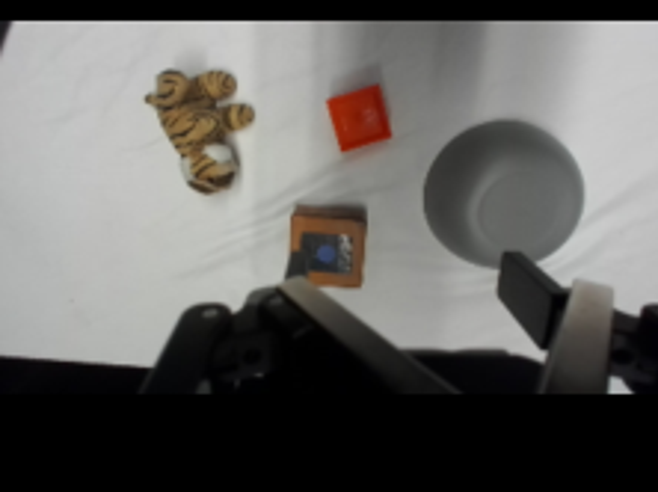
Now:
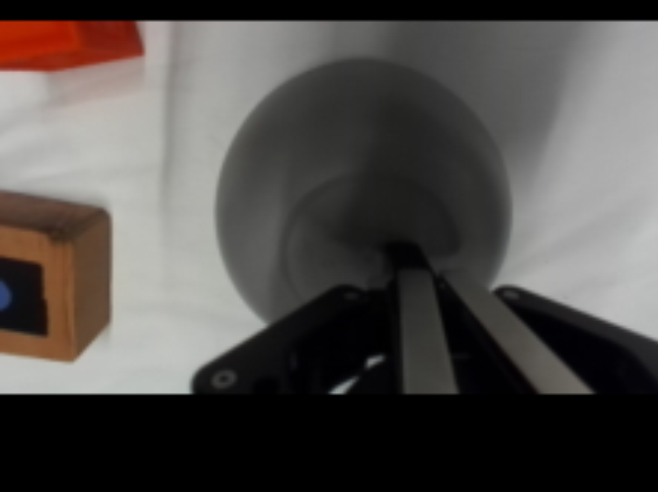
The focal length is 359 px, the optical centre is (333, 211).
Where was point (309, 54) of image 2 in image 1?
[467, 122]
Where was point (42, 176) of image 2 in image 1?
[337, 197]
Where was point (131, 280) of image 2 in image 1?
[376, 246]
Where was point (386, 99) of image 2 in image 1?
[518, 140]
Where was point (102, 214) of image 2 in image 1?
[365, 212]
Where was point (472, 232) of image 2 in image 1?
[565, 191]
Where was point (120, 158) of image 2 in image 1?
[374, 183]
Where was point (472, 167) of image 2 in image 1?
[561, 163]
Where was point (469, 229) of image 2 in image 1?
[564, 190]
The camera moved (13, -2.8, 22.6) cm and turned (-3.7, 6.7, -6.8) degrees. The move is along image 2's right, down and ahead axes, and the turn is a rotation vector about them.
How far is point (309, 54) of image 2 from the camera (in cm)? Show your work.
Match in image 1: (467, 122)
Lens distortion: small
Without the rotation = (467, 122) rotated by (3.7, -6.7, 6.8) degrees = (433, 115)
Disparity in x = 433 - 309 = 124 px
Pixels from centre = 433 - 333 = 100 px
Depth = (focal length * move right - pixels from centre * move ahead) / disparity = (359 * 13 - 100 * 22.6) / 124 = (4667 - 2260) / 124 = 2407 / 124 = 19.4 cm
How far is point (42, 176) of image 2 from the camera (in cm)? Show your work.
Match in image 1: (337, 197)
Lens distortion: small
Without the rotation = (337, 197) rotated by (3.7, -6.7, 6.8) degrees = (298, 172)
Disparity in x = 298 - 42 = 256 px
Pixels from centre = 298 - 333 = -35 px
Depth = (focal length * move right - pixels from centre * move ahead) / disparity = (359 * 13 - (-35) * 22.6) / 256 = (4667 - (-791)) / 256 = 5458 / 256 = 21.3 cm
